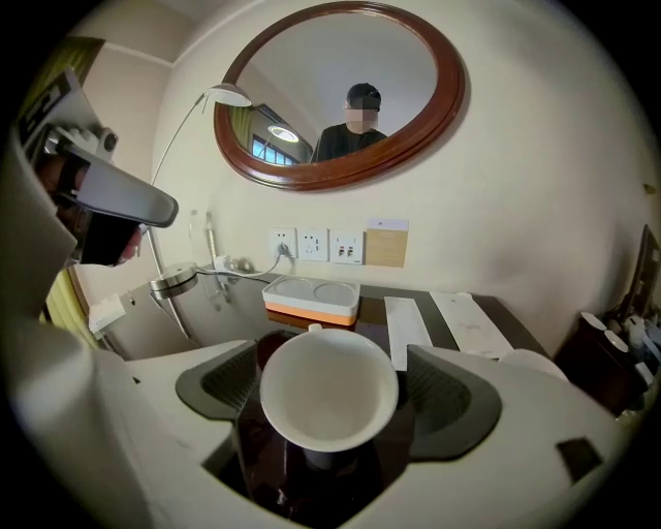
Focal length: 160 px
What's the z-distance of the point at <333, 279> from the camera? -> Approximately 441 mm
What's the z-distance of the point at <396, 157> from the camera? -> Approximately 285 mm
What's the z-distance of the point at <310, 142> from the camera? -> Approximately 333 mm
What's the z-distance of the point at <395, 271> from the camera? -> Approximately 390 mm
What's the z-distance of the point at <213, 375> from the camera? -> Approximately 44 mm
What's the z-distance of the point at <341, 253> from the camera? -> Approximately 410 mm
